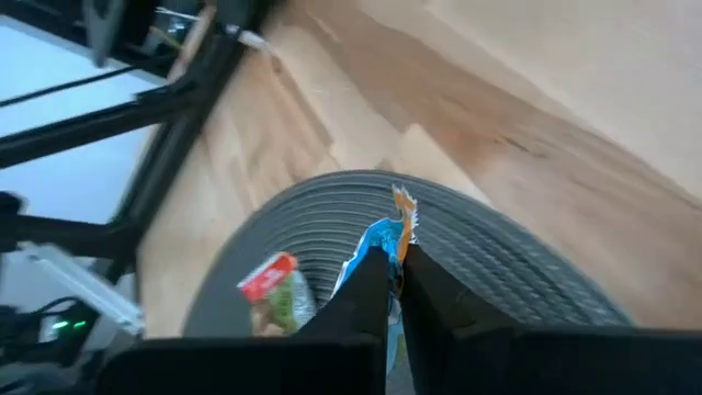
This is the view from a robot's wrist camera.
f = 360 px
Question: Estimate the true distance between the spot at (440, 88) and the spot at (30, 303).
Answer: Best guess: 67.4 centimeters.

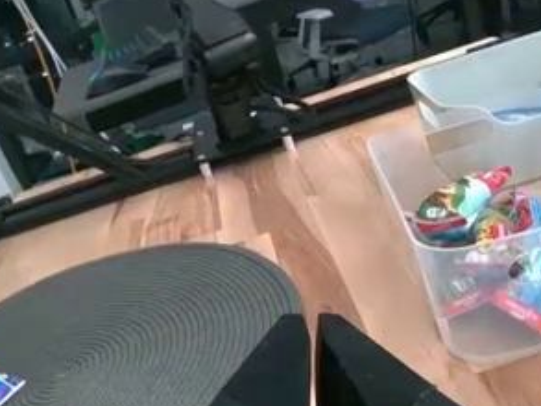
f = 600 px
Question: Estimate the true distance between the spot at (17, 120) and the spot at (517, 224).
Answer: Best guess: 58.1 centimeters.

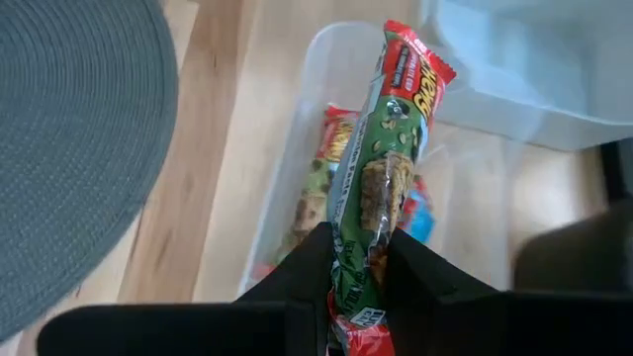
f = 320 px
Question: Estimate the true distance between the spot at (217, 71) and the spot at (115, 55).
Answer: Best guess: 7.3 centimeters.

